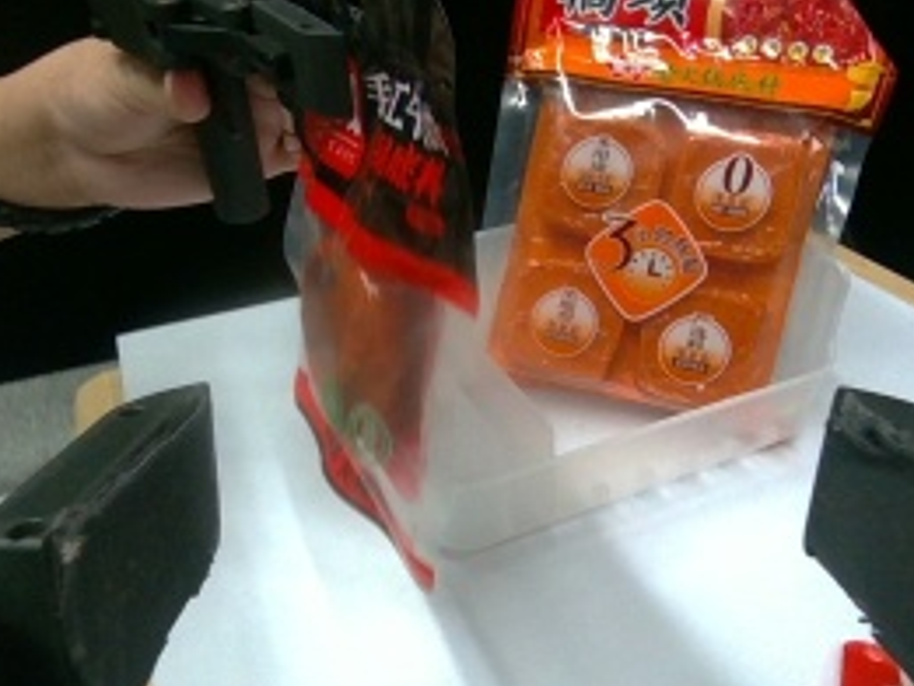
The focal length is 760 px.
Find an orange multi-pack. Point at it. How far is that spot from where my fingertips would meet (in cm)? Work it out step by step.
Where the fingertips would meet: at (496, 438), depth ~ 11.2 cm
Orange multi-pack: at (691, 106), depth ~ 37.8 cm
Forward = object depth - fingertip depth = 37.8 - 11.2 = 26.6 cm
Right of the fingertips ~ 11.8 cm
Down from the fingertips ~ -15.0 cm
Distance = sqrt(forward**2 + right**2 + down**2) = sqrt(26.6**2 + 11.8**2 + (-15.0)**2) = 32.7 cm
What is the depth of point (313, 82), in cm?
20.4
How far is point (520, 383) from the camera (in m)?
0.44
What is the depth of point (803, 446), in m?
0.40
